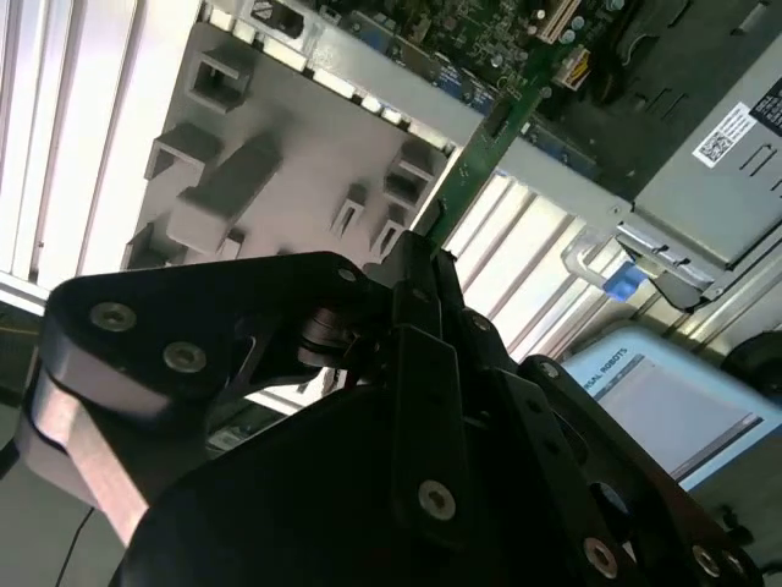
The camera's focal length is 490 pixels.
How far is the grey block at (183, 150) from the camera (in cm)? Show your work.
True span ≈ 4.6 cm
Endpoints: (152, 150), (219, 152)
Span in pixels = √((219 − 152)² + (152 − 150)²) = 67 px
Depth = focal length × true span ÷ span in pixels = 490 × 4.6 ÷ 67 = 33.6 cm
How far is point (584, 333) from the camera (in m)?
0.46
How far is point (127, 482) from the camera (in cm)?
6.6
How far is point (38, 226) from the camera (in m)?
0.43
